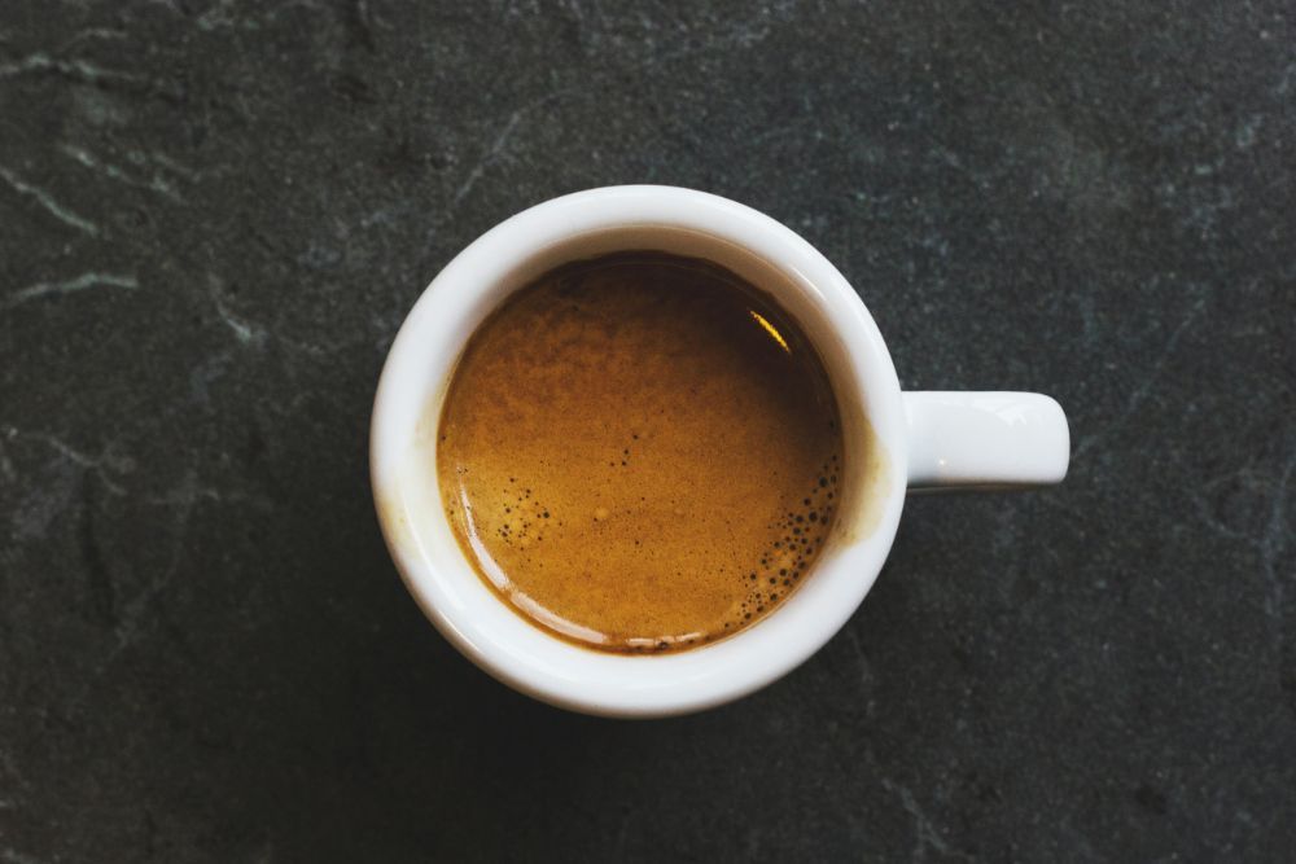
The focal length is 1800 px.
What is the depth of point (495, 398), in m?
0.236
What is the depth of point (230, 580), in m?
0.254
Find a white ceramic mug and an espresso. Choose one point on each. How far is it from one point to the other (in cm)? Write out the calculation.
White ceramic mug: pixel (857, 384), depth ≈ 21.8 cm
Espresso: pixel (639, 454), depth ≈ 23.4 cm
Difference across the image ≈ 2.8 cm
Depth difference = 23.4 - 21.8 = 1.6 cm
Distance = sqrt(difference across the image^2 + depth difference^2) = sqrt(2.8^2 + 1.6^2) = 3.2 cm
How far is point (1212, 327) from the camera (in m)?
0.260
